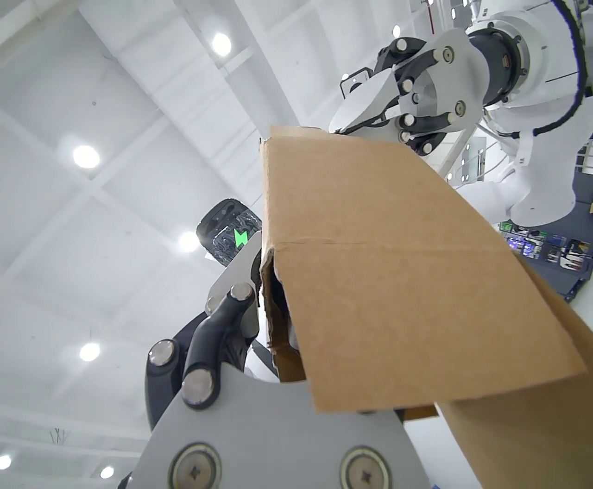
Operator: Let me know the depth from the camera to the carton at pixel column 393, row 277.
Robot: 7.3 cm
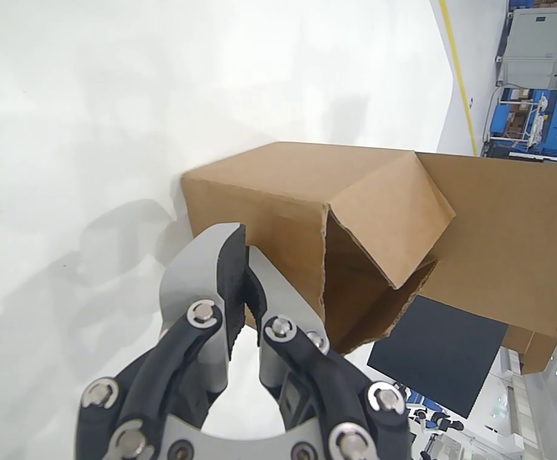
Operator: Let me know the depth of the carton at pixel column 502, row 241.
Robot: 13.9 cm
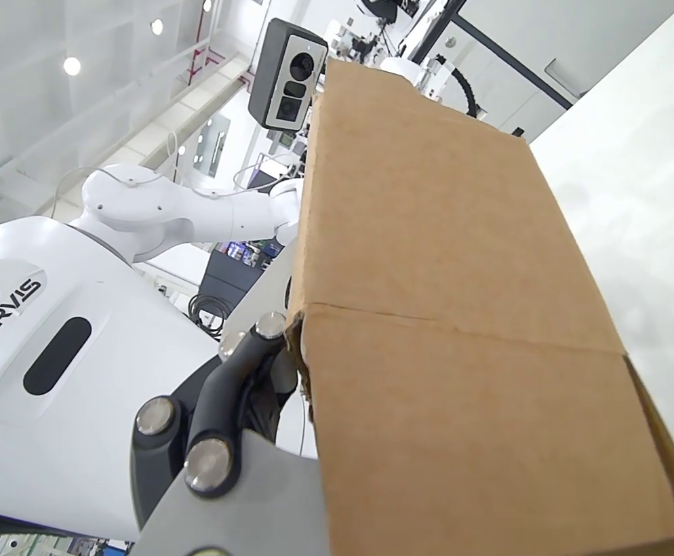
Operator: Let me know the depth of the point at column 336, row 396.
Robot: 6.1 cm
